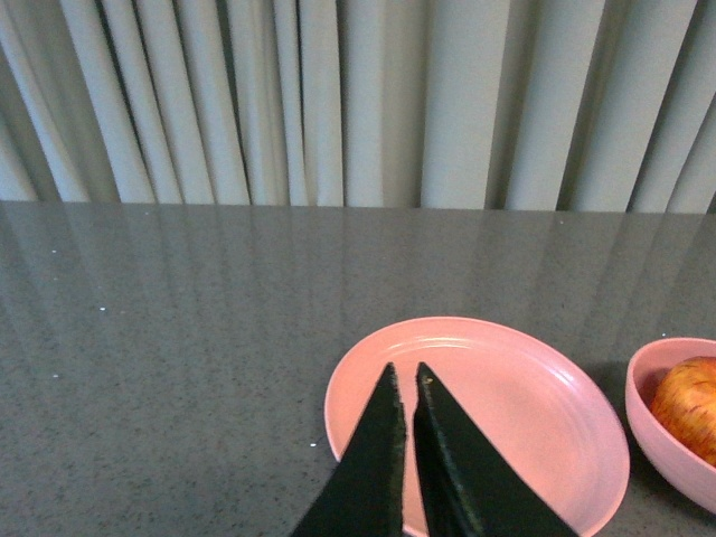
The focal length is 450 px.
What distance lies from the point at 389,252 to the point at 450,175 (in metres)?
0.174

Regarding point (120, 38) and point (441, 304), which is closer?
point (441, 304)

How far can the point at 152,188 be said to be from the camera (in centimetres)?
67.2

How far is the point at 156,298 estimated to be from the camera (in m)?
0.461

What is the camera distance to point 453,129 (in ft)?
1.989

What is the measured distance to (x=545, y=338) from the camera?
411 millimetres

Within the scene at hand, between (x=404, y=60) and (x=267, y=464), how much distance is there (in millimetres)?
515

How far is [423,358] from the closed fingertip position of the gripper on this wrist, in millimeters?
275

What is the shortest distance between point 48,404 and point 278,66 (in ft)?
1.497

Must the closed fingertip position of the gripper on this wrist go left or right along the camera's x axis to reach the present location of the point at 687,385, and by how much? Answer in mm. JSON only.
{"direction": "right", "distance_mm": 198}

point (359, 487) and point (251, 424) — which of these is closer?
point (359, 487)

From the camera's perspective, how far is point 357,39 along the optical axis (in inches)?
21.48

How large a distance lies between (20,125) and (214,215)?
0.303m

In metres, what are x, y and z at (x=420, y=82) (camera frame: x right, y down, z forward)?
(0.085, -0.261, 0.602)

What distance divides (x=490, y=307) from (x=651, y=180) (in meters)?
0.385

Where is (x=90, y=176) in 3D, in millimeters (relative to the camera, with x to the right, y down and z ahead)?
(-408, -151, 675)

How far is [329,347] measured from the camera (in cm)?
39.5

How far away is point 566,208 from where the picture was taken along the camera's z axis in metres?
0.695

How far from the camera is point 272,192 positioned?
0.662 m

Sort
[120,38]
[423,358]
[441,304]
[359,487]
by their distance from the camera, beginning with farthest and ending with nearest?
[120,38]
[441,304]
[423,358]
[359,487]

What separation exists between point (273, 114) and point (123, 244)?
25.9 cm

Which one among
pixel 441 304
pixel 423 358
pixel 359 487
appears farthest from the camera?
pixel 441 304

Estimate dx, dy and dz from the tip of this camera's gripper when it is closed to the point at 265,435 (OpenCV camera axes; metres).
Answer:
(-0.073, 0.091, 0.209)

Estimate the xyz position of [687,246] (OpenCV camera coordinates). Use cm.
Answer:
(43.4, -3.7, 58.1)

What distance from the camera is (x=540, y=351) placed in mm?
357

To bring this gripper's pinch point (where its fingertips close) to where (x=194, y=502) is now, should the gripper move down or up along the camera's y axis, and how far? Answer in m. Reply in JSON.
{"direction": "down", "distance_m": 0.116}
